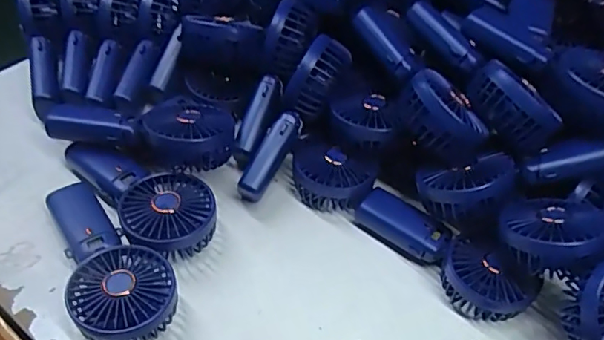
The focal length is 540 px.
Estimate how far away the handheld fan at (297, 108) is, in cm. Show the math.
Opposite edges: (337, 41), (242, 198)
Actual size: about 18.8 cm
Apparent size = sqrt((337 - 242)^2 + (198 - 41)^2) = 184 px
Distance = focal length * actual size / apparent size = 540 * 18.8 / 184 = 55.2 cm
